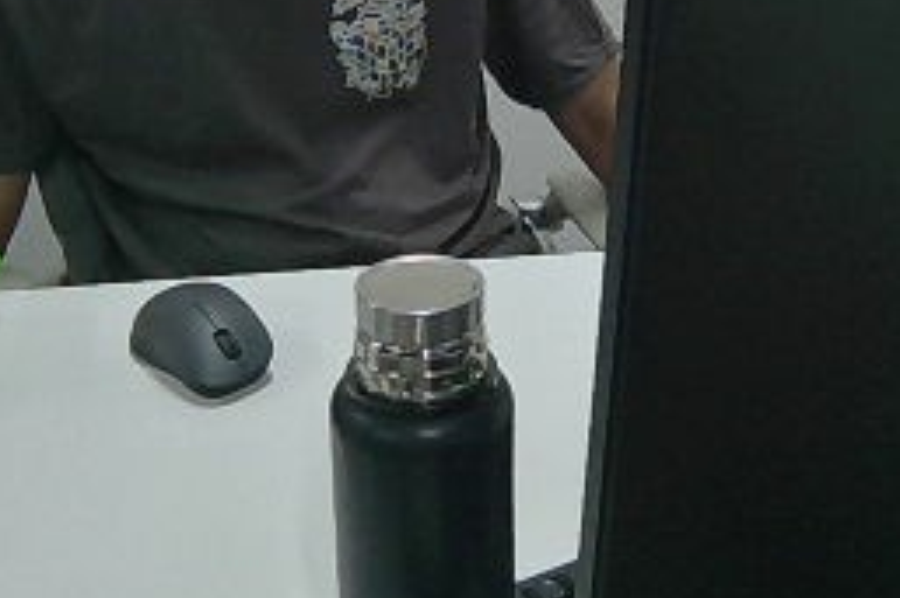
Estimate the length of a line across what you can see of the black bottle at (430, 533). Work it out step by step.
Real size ≈ 6.5 cm
Edge pixels: (337, 533), (509, 533)
Size in pixels = 509 − 337 = 172 px
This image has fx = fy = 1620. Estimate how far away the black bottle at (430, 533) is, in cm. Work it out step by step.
Depth = focal length × real size ÷ size in pixels = 1620 × 6.5 ÷ 172 = 61.2 cm
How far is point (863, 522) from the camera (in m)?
0.488
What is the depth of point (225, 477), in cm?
87.1
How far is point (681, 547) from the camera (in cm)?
45.3
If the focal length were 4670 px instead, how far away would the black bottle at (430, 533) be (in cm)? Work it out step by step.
Depth = focal length × real size ÷ size in pixels = 4670 × 6.5 ÷ 172 = 176.5 cm
